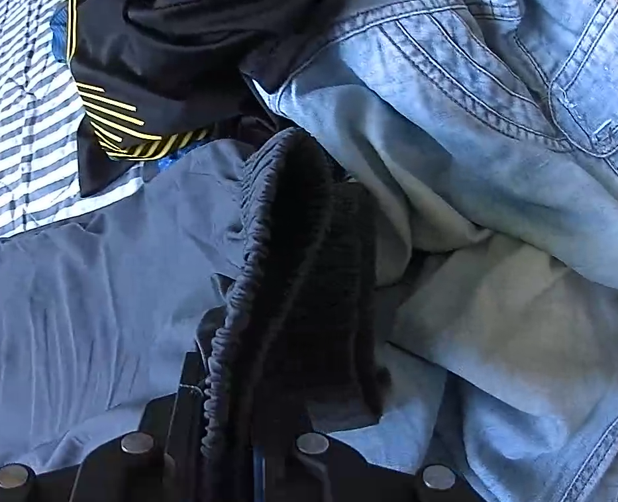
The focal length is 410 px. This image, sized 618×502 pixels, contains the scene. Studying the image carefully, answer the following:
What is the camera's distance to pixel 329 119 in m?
0.182

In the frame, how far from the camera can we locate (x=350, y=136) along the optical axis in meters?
0.184

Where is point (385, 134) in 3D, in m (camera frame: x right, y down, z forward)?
(0.037, -0.053, 0.185)

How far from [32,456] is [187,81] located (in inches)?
12.62

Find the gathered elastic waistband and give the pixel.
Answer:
[288, 263]

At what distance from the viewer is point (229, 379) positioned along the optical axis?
0.298 ft

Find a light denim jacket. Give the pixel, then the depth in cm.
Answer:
(519, 130), 17.0 cm

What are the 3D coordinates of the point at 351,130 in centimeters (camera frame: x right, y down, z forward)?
(2.1, -5.5, 18.4)

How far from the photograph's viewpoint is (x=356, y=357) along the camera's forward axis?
6.07 inches

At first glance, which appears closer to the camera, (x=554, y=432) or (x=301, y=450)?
(x=301, y=450)

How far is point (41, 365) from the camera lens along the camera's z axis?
268 mm

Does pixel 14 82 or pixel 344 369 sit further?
pixel 14 82

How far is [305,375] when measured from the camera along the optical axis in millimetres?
145

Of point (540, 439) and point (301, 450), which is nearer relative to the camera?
point (301, 450)

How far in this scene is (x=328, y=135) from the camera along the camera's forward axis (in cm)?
18.4

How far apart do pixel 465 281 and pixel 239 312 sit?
12.0 cm

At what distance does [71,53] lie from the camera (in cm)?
27.1

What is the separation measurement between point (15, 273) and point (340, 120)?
295 millimetres
